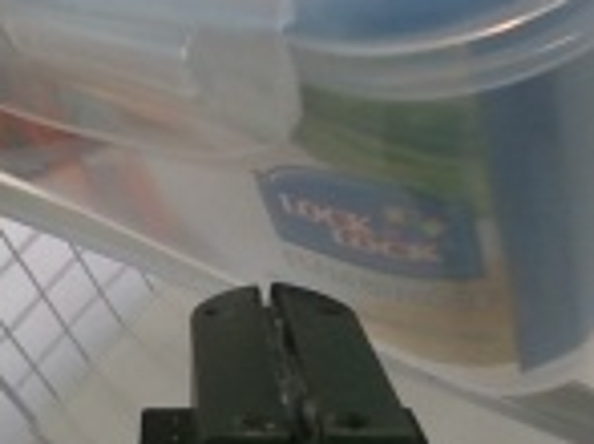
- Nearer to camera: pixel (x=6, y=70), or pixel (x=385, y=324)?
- Pixel (x=385, y=324).
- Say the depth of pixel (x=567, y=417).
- Approx. 12 centimetres.
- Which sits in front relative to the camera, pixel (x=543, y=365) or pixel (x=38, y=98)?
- Pixel (x=543, y=365).
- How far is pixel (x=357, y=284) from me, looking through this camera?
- Approx. 12 centimetres.
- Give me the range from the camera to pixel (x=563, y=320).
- Approx. 12 centimetres.
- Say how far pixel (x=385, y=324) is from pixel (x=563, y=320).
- Approx. 2 centimetres.
